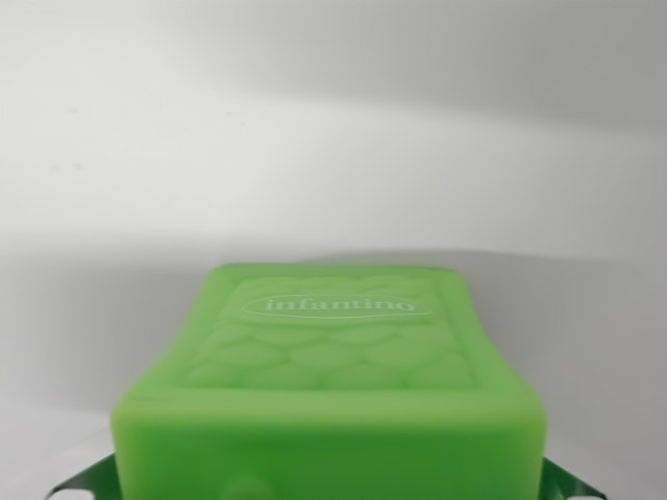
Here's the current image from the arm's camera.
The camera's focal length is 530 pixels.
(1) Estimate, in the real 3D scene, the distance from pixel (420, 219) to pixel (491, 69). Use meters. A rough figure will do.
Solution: Estimated: 0.03 m.
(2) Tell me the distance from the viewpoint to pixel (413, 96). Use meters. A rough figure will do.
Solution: Pixel (413, 96) sits about 0.11 m away.
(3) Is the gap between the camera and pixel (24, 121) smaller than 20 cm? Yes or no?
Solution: yes
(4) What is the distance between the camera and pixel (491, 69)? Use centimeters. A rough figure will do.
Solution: I'd say 10 cm.
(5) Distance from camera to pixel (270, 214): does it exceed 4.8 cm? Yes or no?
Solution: yes
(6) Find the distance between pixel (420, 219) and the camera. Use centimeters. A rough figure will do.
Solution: Somewhere near 11 cm.
